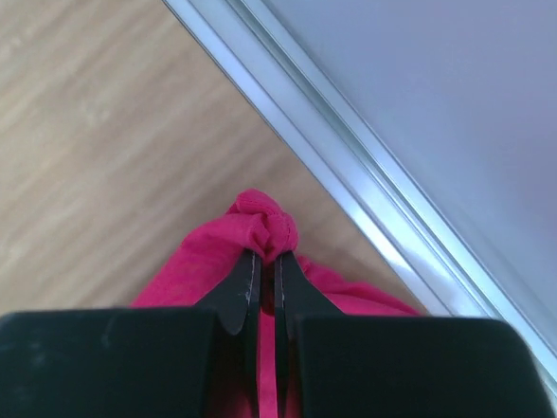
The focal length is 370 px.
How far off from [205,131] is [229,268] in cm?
6.8

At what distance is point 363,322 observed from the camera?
3.5 cm

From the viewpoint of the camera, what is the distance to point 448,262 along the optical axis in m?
0.181

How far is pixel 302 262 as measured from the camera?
0.172 metres

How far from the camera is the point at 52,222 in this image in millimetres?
174

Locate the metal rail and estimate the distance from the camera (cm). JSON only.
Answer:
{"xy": [350, 168], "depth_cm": 17.7}

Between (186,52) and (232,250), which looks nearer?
(232,250)

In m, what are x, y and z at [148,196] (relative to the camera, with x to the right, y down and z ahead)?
(-0.062, -0.006, 0.175)

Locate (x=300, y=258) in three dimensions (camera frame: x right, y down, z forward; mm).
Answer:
(10, 23, 174)

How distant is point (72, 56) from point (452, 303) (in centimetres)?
21.7

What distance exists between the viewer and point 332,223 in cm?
17.8

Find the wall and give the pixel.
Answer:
(445, 81)

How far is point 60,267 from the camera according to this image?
0.572 ft

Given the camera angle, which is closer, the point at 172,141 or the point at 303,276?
the point at 303,276

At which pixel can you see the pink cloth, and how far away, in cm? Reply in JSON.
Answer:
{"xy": [260, 228], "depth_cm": 13.5}

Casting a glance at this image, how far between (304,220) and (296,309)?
9.3 cm

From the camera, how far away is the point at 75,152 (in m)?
0.173

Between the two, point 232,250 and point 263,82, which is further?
point 263,82

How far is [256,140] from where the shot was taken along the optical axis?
17.6 centimetres

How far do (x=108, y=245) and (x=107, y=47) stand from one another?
9.3cm
